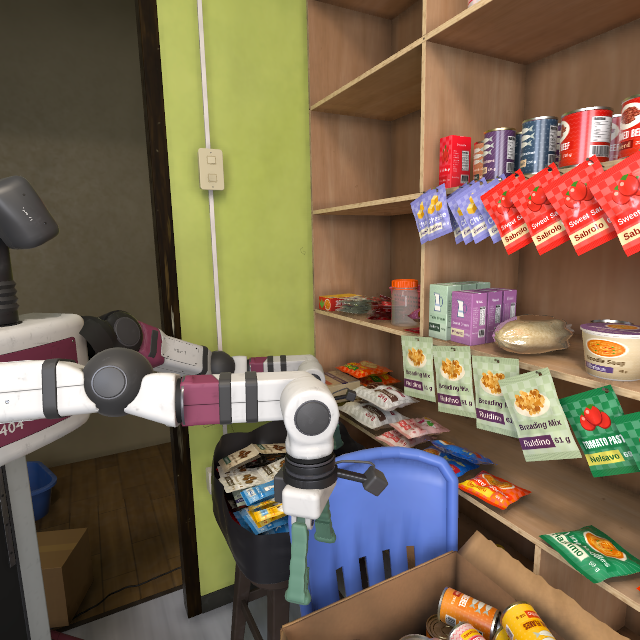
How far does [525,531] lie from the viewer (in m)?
0.79

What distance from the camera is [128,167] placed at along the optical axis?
2.36 m

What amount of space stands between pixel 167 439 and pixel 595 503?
7.642 ft

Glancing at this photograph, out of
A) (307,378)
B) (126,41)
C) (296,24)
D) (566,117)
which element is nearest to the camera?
(307,378)

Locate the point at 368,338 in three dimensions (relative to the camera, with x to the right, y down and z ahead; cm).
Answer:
(17.0, 6.5, 155.7)

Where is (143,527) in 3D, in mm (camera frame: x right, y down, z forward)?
(-737, 866, 1858)

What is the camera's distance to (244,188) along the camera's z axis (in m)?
1.29

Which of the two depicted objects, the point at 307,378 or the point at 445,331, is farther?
the point at 445,331

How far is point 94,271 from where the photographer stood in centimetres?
235.5

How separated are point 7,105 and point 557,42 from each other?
7.619 ft

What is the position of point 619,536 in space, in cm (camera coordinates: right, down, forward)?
(52.0, 37.6, 77.3)

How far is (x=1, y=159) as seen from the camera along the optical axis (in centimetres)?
210.7

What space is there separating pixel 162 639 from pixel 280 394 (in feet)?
3.97

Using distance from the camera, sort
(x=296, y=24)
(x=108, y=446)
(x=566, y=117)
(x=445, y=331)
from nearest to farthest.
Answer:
(x=566, y=117)
(x=445, y=331)
(x=296, y=24)
(x=108, y=446)

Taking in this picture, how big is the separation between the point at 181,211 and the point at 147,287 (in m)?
1.40

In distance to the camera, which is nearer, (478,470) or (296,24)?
(478,470)

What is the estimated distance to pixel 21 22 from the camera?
6.794 ft

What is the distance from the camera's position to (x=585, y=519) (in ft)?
2.70

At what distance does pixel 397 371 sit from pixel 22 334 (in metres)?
1.17

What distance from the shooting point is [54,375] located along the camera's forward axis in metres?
0.52

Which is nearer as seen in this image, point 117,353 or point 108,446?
point 117,353

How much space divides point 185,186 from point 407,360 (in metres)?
0.76

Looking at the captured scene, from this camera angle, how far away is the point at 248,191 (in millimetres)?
1301
